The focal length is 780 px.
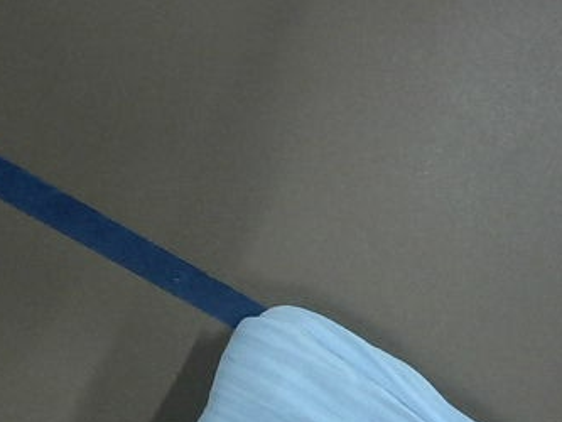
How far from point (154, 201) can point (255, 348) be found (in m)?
0.048

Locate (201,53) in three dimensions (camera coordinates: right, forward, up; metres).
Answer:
(-0.022, 0.223, 0.044)

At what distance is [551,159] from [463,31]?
50 millimetres

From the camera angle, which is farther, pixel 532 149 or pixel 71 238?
pixel 532 149

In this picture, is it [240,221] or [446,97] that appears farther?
[446,97]

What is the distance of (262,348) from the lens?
210mm

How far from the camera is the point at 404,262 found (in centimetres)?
23.2

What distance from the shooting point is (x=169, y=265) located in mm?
214

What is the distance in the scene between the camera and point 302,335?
21.2 cm

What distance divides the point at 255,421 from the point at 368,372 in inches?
1.34

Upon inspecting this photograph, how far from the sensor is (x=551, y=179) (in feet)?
0.827

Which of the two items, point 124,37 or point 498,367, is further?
point 498,367

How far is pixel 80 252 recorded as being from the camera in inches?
8.22

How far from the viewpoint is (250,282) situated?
0.220m

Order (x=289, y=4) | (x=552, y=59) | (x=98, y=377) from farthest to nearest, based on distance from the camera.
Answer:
1. (x=552, y=59)
2. (x=289, y=4)
3. (x=98, y=377)

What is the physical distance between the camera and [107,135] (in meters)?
0.213

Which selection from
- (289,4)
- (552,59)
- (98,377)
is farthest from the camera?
(552,59)

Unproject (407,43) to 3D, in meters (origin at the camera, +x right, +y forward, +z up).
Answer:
(0.039, 0.242, 0.051)

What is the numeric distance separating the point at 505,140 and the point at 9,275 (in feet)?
0.501

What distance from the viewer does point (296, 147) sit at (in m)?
0.227

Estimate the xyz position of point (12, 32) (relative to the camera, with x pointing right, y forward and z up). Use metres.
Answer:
(-0.070, 0.209, 0.046)

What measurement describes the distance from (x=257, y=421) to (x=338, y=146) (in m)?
0.082
